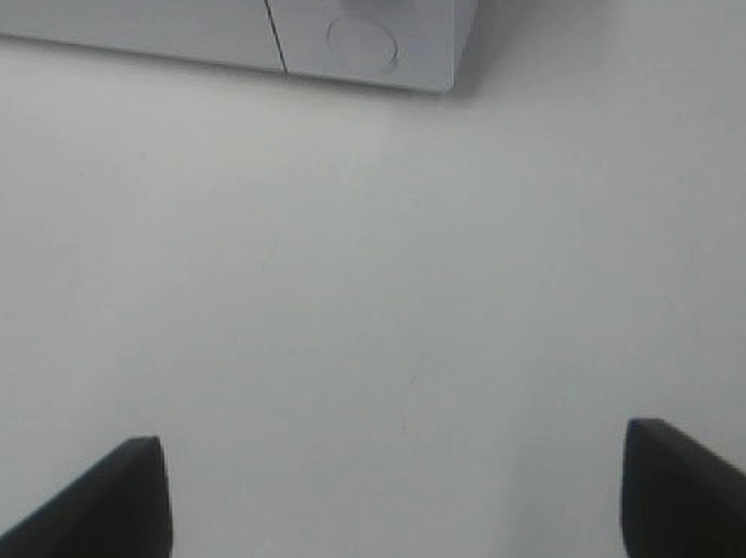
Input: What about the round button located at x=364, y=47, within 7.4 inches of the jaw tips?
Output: nope
